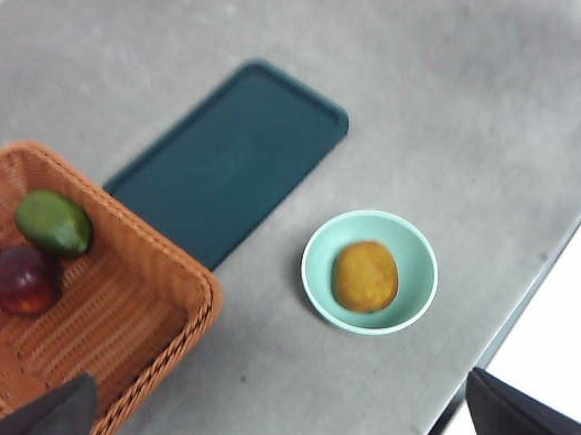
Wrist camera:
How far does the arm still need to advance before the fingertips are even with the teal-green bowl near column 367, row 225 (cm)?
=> About 36.6 cm
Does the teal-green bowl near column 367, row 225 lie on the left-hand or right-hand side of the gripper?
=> Right
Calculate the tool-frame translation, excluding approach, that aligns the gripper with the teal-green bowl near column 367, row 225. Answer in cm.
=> Right by 8.1 cm / down by 6.4 cm
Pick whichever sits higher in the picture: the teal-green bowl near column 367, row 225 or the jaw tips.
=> The teal-green bowl near column 367, row 225
